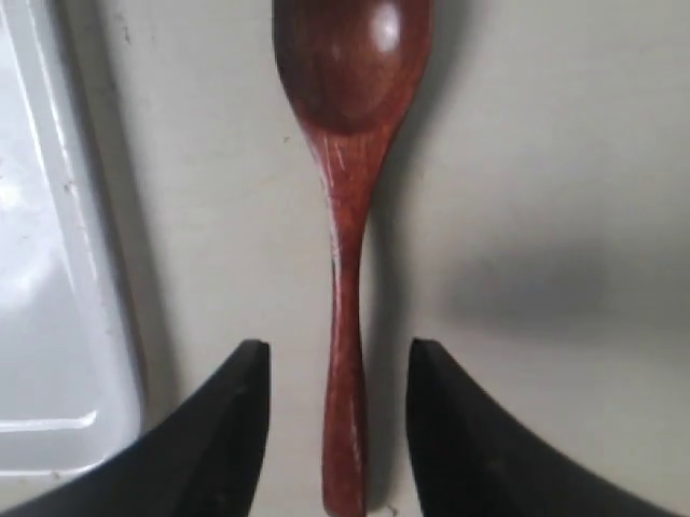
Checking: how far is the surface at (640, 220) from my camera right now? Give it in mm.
about 144 mm
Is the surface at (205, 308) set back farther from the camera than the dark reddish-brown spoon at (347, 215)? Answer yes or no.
yes
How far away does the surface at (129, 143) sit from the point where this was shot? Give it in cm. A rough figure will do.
about 16 cm
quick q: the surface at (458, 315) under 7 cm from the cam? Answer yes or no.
no
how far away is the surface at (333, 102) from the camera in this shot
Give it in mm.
about 137 mm
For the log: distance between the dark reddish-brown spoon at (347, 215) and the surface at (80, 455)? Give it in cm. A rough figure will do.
about 13 cm
